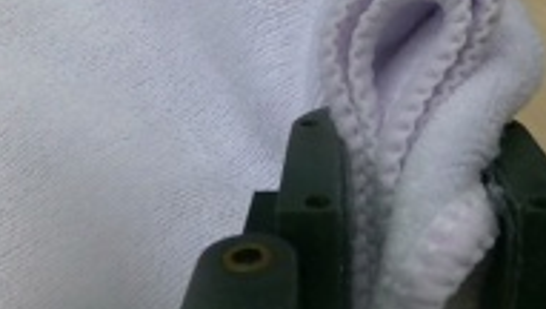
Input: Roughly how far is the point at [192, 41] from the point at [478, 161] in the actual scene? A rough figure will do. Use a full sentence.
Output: Measured point to point, the point at [192, 41] and the point at [478, 161] are 10cm apart.
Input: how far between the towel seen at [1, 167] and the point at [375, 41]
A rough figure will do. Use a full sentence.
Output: The estimated distance from the point at [375, 41] to the towel seen at [1, 167] is 9cm.
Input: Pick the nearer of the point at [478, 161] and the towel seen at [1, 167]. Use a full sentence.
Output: Looking at the point at [478, 161] and the towel seen at [1, 167], what sits nearer the lens is the point at [478, 161].
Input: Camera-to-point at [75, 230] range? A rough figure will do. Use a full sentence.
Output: The z-distance from the camera to the point at [75, 230] is 14cm.
